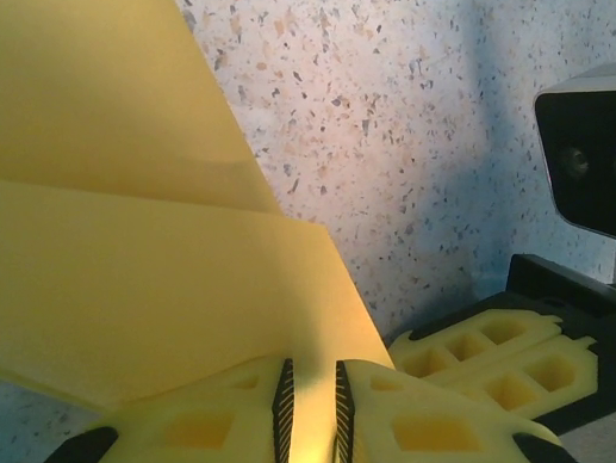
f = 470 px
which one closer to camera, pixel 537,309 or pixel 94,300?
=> pixel 94,300
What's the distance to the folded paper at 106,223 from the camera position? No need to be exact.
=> 3in
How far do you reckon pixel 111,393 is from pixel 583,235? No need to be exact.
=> 9in
